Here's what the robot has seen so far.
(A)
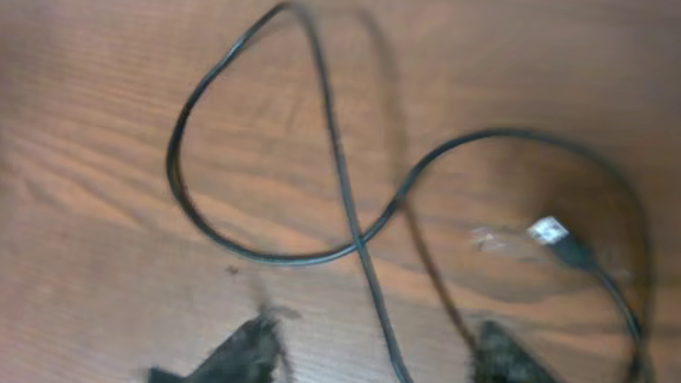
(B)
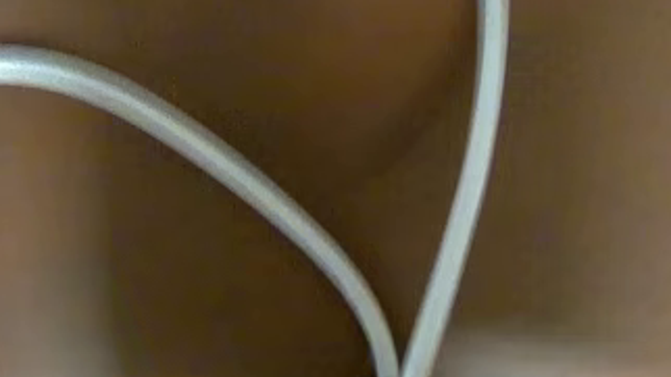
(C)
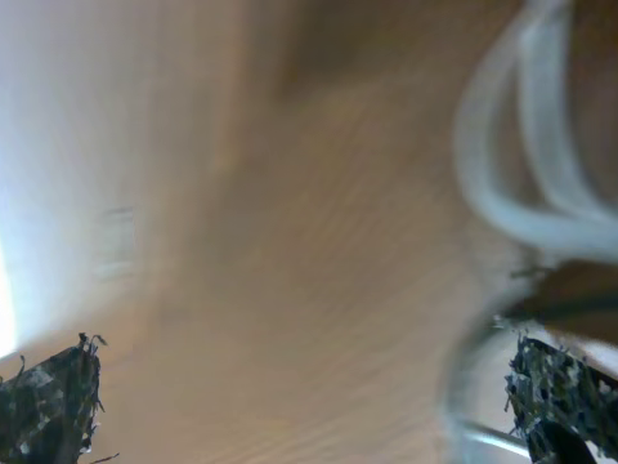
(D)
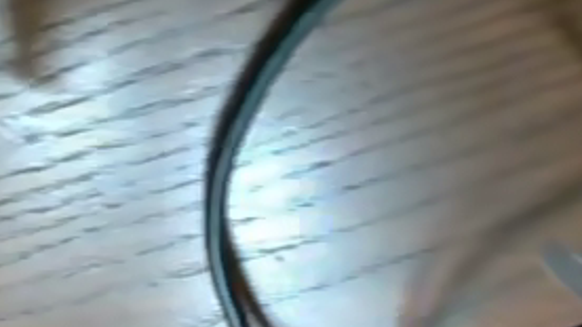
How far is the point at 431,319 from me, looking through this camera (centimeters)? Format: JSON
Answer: {"estimate_cm": 16.4}
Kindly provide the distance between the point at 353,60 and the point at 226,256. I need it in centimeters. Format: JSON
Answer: {"estimate_cm": 5.2}
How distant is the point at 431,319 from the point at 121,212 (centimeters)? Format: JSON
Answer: {"estimate_cm": 7.6}
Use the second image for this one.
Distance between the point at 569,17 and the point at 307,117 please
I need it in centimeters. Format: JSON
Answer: {"estimate_cm": 3.7}
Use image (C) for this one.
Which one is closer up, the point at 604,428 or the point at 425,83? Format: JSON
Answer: {"estimate": "point at 604,428"}
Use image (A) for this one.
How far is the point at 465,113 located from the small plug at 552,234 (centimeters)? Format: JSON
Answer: {"estimate_cm": 8.6}
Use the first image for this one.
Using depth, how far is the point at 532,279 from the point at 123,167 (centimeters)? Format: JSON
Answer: {"estimate_cm": 27.0}
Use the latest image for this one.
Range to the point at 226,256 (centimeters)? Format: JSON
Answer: {"estimate_cm": 14.7}
